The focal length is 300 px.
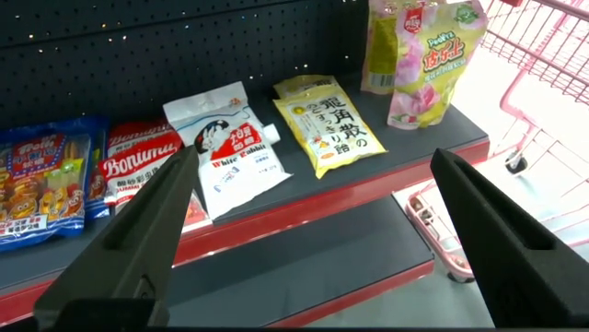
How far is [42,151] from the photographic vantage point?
470 mm

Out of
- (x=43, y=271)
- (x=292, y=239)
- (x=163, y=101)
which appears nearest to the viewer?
(x=43, y=271)

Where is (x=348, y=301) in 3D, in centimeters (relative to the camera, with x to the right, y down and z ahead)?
(14.4, 32.5, 76.0)

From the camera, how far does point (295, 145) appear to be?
1.693 feet

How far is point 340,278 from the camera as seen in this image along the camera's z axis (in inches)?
30.01

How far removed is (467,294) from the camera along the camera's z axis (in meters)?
0.832

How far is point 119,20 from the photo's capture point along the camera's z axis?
0.452m

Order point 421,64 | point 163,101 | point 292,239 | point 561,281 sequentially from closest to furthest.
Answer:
point 561,281, point 421,64, point 163,101, point 292,239

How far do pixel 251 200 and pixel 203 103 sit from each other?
19.2 cm

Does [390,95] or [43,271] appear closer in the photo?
[43,271]

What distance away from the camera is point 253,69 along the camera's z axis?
0.590 m

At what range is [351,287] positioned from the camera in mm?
751

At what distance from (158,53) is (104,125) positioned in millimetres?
163

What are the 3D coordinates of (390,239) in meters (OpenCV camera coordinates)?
(0.273, 0.184, 0.827)

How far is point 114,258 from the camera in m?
0.075

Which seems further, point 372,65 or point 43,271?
point 372,65

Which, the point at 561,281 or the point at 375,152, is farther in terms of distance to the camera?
the point at 375,152

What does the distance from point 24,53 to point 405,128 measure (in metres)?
0.614

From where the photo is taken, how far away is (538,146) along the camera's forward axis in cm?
100.3

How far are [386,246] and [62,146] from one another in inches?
29.32

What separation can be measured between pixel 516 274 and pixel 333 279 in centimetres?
72.5

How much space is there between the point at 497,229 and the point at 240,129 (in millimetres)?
427

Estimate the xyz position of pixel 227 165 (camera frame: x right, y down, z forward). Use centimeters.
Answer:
(-9.4, -0.9, 45.0)
